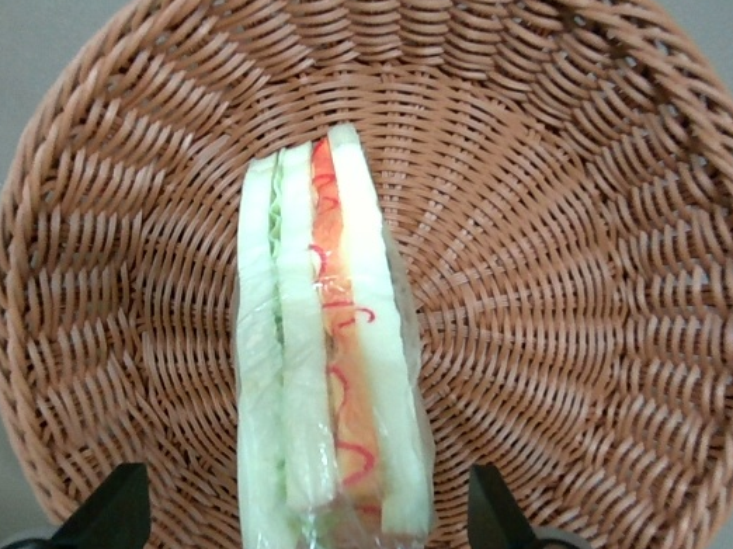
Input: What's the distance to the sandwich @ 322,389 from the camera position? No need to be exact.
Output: 15 cm
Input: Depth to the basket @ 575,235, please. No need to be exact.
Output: 23 cm
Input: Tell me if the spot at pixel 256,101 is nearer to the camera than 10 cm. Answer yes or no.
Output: No
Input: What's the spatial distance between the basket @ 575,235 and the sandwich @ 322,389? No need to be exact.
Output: 14 cm
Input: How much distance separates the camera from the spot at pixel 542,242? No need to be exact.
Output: 23 cm
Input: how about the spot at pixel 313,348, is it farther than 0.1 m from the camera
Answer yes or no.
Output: Yes
